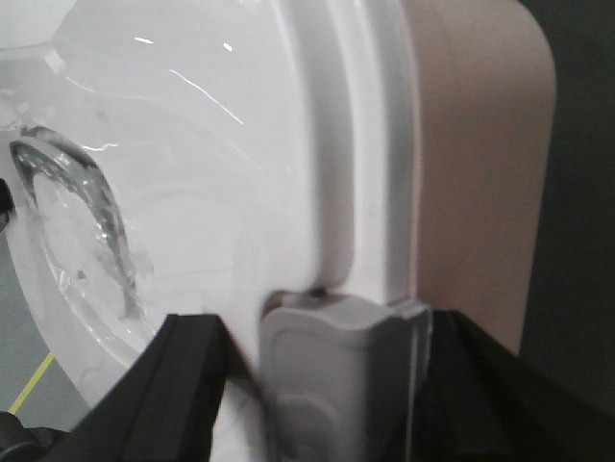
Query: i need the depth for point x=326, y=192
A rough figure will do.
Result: It's 8 centimetres away.
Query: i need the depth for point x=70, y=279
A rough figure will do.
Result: It's 23 centimetres away.
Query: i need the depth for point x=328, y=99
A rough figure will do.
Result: It's 8 centimetres away.
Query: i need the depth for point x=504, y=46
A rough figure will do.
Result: It's 10 centimetres away.
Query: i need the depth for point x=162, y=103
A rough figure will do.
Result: It's 11 centimetres away.
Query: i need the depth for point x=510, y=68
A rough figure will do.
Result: It's 10 centimetres away.
